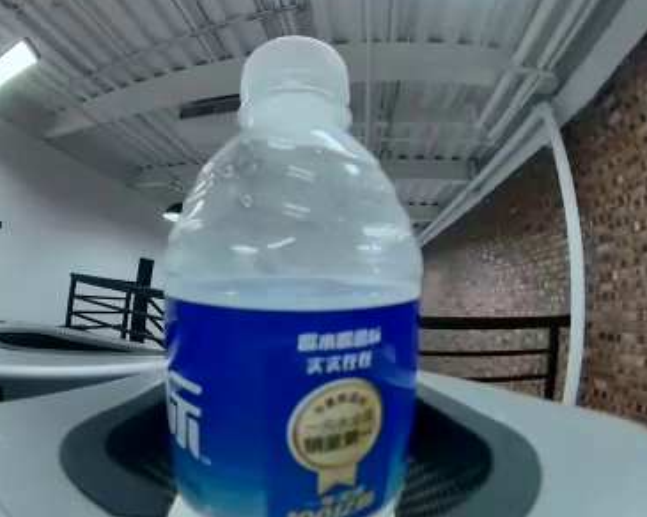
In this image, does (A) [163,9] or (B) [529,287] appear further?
(B) [529,287]

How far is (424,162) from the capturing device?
321.2cm

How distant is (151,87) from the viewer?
184.1 cm

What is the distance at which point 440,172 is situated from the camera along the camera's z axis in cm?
317.7

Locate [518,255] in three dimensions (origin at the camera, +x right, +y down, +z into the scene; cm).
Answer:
(179.5, 0.4, 222.6)

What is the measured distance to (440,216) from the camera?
400.3 centimetres

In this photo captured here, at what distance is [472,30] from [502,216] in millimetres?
1779

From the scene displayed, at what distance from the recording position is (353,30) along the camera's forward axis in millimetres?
1528

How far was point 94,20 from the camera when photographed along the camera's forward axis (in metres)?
1.122

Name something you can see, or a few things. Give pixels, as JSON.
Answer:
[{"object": "water bottle", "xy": [295, 386]}]

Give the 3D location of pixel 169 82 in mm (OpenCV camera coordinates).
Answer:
(-1323, -1528, 1815)

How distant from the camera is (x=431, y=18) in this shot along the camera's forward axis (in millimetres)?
1357

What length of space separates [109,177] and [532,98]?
520.4cm

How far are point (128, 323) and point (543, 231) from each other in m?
4.407

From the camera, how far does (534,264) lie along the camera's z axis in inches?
78.00

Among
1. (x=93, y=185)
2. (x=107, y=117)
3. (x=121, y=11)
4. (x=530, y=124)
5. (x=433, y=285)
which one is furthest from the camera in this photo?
(x=433, y=285)

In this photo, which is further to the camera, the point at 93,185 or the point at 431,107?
the point at 93,185

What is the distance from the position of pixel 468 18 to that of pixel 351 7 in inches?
31.57
